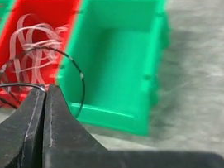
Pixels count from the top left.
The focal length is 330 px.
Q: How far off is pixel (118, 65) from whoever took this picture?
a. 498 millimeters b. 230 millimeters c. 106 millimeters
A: a. 498 millimeters
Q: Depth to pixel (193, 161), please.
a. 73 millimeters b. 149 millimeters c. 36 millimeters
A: c. 36 millimeters
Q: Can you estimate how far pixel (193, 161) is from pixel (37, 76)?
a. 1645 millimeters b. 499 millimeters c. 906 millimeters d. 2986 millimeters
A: b. 499 millimeters
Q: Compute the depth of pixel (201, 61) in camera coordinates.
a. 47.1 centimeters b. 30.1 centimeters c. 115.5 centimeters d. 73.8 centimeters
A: a. 47.1 centimeters
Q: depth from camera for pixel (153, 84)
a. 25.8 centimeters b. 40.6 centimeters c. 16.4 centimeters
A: b. 40.6 centimeters
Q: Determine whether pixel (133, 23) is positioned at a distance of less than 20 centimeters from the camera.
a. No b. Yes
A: a. No
